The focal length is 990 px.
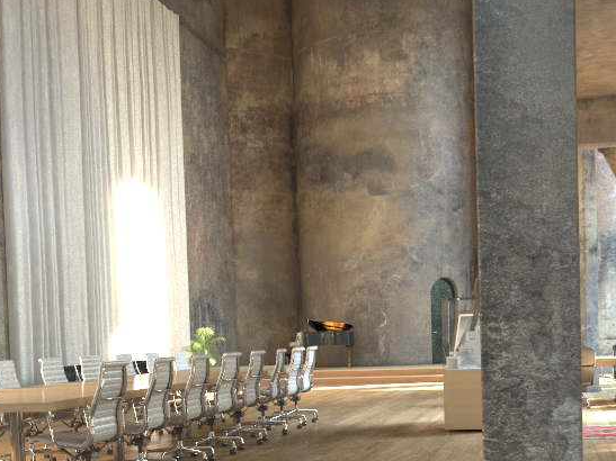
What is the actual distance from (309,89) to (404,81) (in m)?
2.73

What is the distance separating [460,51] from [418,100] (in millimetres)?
1993

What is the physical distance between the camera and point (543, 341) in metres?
4.47

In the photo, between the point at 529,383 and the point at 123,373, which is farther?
the point at 123,373

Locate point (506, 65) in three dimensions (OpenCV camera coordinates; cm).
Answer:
(89, -73, 463)

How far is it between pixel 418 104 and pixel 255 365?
16.9 meters

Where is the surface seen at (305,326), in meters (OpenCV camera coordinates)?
(-0.06, 2.68, 27.65)

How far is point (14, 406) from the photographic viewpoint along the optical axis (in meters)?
6.73

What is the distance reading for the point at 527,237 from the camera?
178 inches

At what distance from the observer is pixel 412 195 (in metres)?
26.3

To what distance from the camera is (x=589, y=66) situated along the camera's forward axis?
10672mm

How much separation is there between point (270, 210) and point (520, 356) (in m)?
23.5

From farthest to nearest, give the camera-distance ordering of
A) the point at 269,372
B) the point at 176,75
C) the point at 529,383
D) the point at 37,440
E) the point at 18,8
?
the point at 176,75, the point at 18,8, the point at 269,372, the point at 37,440, the point at 529,383

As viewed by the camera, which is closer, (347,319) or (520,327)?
(520,327)

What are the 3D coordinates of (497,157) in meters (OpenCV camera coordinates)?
(0.86, -0.32, 4.60)

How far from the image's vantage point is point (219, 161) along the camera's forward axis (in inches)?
1050

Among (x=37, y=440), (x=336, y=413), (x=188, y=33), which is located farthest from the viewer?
(x=188, y=33)

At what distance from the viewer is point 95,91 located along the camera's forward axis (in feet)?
63.4

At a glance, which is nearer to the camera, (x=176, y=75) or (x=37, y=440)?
(x=37, y=440)

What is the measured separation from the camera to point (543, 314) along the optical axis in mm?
4480

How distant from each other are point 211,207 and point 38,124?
8.93 metres

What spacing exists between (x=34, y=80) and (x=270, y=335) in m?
12.2

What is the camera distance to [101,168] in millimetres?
19352
